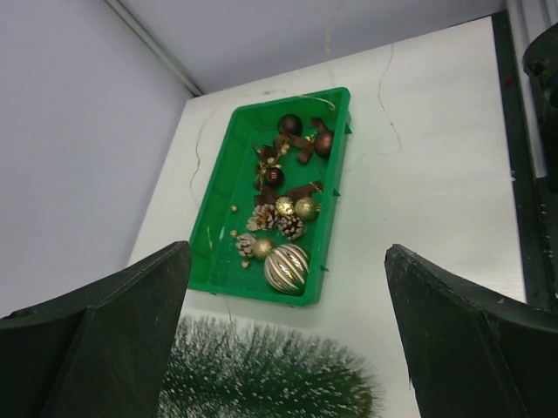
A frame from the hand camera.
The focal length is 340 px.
[request] Treated as a south-up map, would the pine cone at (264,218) lie to the south of the brown ball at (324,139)?
[reply] No
[request] Scanning the photo bottom row first and moving up, which gets encountered later, the brown ball or the pine cone?
[reply] The brown ball
